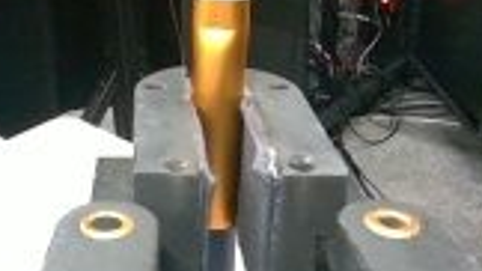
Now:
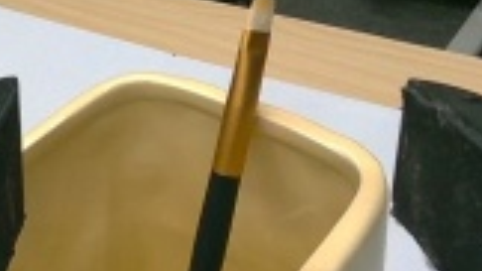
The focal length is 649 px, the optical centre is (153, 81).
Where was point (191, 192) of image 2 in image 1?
out of view
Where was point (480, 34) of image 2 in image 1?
out of view
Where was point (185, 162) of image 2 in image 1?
out of view
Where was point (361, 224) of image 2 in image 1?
out of view
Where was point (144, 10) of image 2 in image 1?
hidden
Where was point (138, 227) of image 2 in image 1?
out of view
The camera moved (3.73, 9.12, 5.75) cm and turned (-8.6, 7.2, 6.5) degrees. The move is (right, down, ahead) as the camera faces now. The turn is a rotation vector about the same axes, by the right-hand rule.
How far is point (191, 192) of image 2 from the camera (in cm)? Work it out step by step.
Same point in image 1: out of view, so can't triangulate
Depth ≈ 18.8 cm
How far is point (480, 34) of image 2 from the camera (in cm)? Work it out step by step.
Same point in image 1: out of view, so can't triangulate
Depth ≈ 144.3 cm
